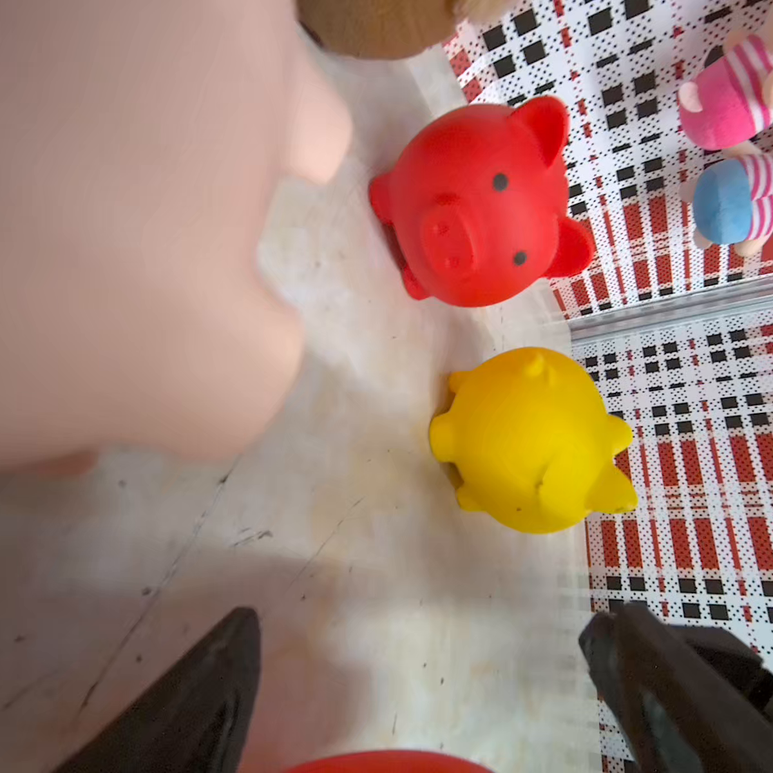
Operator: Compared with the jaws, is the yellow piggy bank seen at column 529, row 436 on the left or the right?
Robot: I'm going with right.
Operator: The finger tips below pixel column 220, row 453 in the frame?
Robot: Yes.
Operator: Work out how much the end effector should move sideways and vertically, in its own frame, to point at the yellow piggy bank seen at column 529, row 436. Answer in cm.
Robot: Go 5.4 centimeters right and 4.9 centimeters down.
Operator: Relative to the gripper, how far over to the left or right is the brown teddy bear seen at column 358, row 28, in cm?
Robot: Approximately 3.6 centimeters left.
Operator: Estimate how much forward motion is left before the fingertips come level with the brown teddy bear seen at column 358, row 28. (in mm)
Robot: Looks like 189 millimeters.
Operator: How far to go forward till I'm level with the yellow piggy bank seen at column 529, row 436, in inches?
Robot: Around 5.7 inches forward.
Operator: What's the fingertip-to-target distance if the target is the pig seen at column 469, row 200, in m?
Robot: About 0.179 meters.
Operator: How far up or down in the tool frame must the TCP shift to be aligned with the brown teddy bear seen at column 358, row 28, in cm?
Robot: It's 13.5 centimeters up.
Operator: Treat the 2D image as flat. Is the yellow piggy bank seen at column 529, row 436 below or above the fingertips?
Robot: In the 2D image, the yellow piggy bank seen at column 529, row 436 is above the fingertips.
